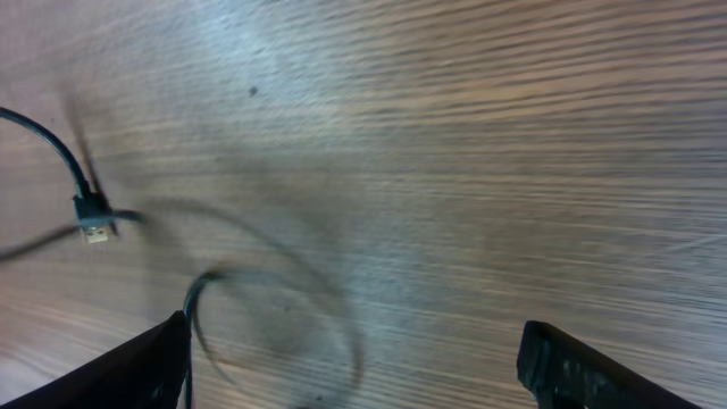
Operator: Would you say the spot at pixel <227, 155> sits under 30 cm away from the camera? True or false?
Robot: True.
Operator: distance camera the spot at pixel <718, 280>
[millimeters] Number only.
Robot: 117
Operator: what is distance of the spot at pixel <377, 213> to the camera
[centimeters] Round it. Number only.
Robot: 16
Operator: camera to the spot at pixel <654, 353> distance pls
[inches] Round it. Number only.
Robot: 5
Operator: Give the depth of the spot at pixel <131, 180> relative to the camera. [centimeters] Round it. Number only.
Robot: 22
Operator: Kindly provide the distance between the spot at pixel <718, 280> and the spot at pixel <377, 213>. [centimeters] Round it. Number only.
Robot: 12
